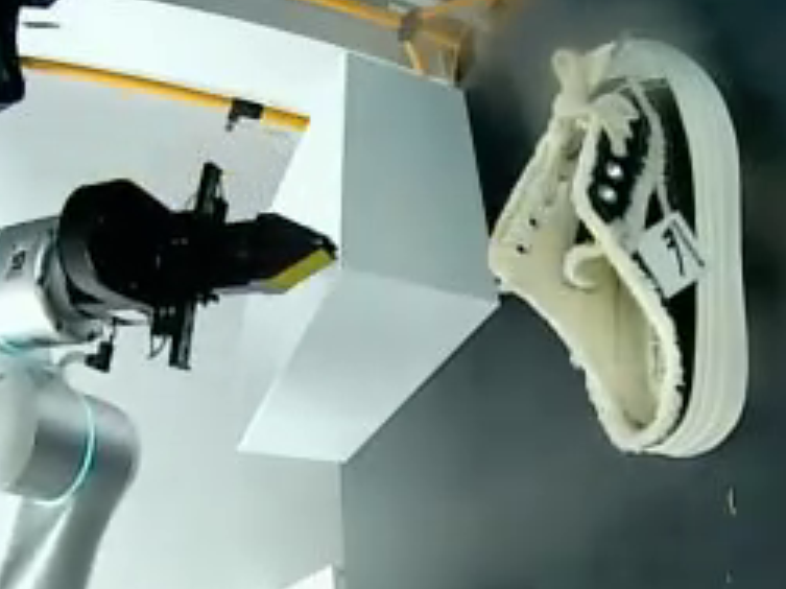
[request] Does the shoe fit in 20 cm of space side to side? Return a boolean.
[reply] true
